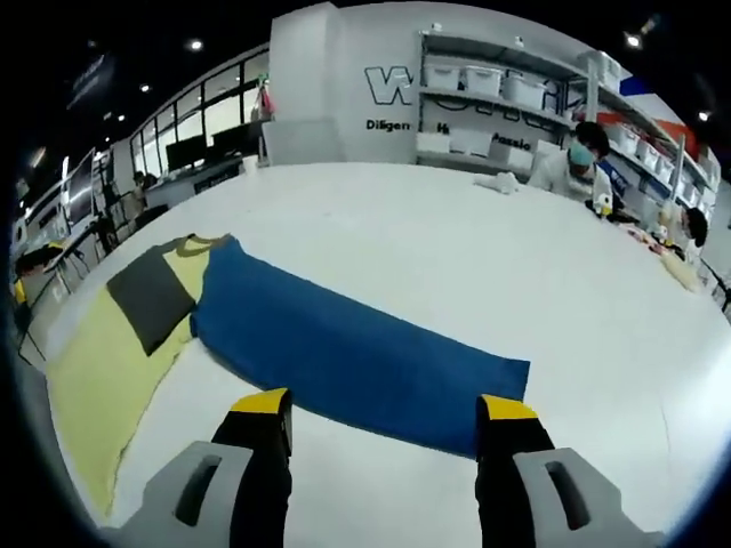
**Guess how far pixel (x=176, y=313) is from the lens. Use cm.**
The depth is 20.2 centimeters.

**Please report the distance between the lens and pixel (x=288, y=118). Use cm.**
Pixel (x=288, y=118) sits about 199.2 centimeters away.

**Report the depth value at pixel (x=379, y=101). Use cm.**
About 194.8 centimeters from the camera.

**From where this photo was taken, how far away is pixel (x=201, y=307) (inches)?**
Close to 8.2 inches.

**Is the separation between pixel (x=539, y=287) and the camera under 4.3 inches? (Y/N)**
N

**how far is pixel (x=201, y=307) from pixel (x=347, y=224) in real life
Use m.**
My estimate is 0.254 meters.

